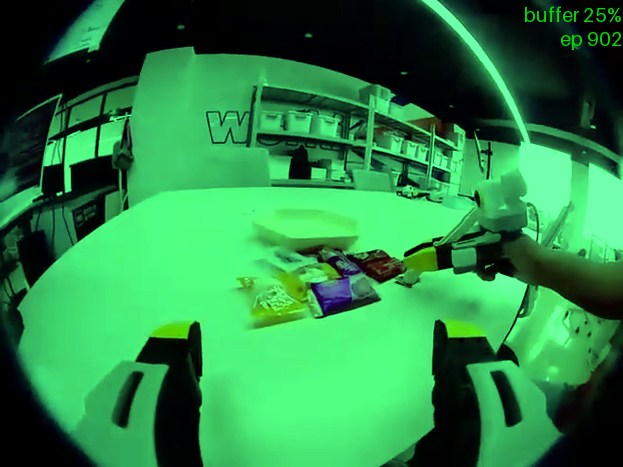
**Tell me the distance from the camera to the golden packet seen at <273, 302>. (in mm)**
Approx. 189mm.

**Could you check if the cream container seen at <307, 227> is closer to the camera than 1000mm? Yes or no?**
Yes.

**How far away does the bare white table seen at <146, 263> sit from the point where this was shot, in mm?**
Approx. 233mm.

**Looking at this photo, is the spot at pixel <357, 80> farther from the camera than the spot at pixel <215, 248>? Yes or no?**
Yes.

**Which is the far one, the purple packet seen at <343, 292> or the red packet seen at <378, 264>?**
The red packet.

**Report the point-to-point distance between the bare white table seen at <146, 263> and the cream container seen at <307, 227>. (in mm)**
Approx. 332mm.

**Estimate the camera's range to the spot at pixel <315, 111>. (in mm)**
Approx. 2642mm.

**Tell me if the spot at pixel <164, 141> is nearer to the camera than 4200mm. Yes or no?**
Yes.

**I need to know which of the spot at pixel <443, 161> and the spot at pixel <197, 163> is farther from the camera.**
The spot at pixel <443, 161>.

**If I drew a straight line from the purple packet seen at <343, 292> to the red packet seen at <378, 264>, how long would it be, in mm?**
Approx. 96mm.

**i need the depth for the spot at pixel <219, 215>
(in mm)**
Approx. 514mm.

